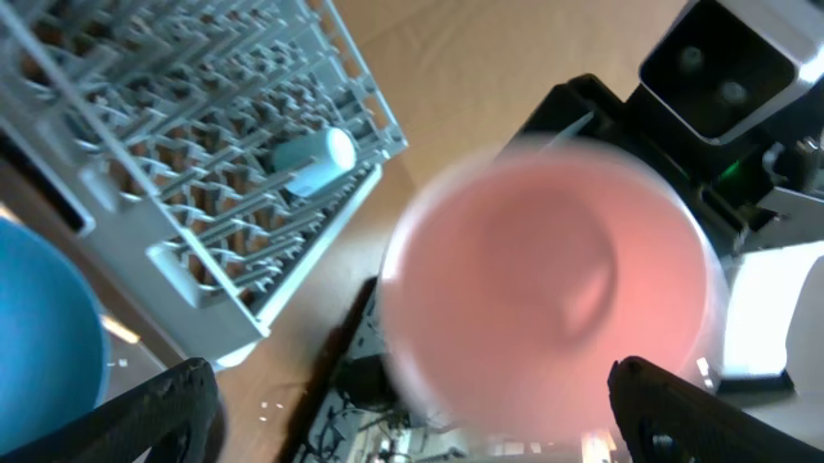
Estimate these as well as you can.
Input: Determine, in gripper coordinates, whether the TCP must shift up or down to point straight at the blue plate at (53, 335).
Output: down
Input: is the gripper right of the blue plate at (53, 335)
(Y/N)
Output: Y
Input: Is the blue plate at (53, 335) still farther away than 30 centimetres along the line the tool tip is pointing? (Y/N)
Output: N
